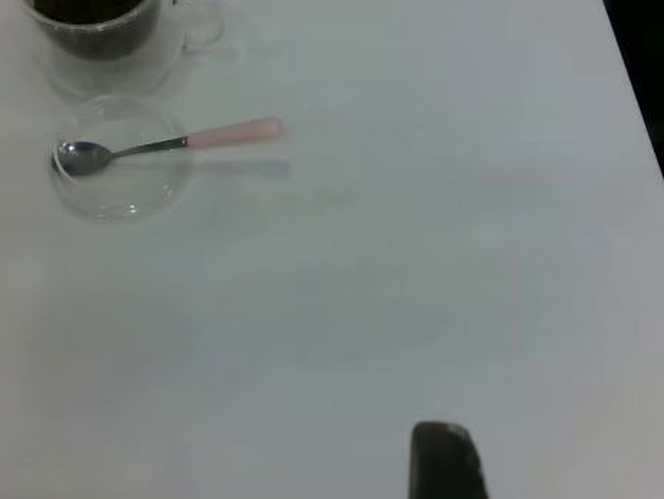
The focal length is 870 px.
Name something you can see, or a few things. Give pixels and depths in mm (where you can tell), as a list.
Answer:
- clear cup lid (123, 166)
- pink-handled spoon (166, 146): 554 mm

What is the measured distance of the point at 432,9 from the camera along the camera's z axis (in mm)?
614

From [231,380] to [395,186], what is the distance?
15.9cm

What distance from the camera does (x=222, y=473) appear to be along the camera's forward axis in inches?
18.09

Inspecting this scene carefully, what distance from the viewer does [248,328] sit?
49.9 centimetres

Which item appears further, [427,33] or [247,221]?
[427,33]

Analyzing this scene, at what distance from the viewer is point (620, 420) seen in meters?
0.48

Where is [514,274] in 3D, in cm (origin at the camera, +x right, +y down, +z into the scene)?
(10.7, 1.5, 51.9)

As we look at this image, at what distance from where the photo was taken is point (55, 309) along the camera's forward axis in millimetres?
500

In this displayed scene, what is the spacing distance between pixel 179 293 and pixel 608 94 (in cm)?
30.6

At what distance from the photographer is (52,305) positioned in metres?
0.50

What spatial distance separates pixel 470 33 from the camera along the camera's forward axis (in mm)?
604

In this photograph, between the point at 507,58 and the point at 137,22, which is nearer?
the point at 137,22

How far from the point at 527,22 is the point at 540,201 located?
0.14m

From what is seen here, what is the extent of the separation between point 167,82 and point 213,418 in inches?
9.19

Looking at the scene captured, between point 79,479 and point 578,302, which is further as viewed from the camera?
point 578,302

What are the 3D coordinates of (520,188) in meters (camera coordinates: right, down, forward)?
(0.116, -0.038, 0.547)

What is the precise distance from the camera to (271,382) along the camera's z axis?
1.587 feet
